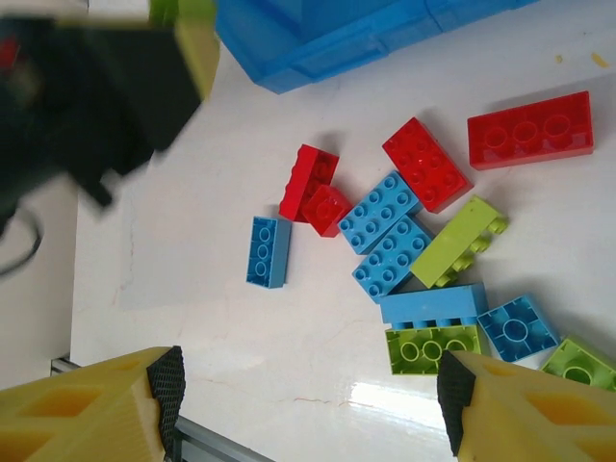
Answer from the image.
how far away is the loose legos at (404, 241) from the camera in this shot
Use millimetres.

269

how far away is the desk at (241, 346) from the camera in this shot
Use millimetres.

393

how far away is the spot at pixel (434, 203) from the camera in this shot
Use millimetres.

258

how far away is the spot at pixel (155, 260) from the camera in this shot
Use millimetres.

502

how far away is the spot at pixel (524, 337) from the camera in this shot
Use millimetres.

219

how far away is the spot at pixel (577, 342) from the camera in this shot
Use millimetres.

205

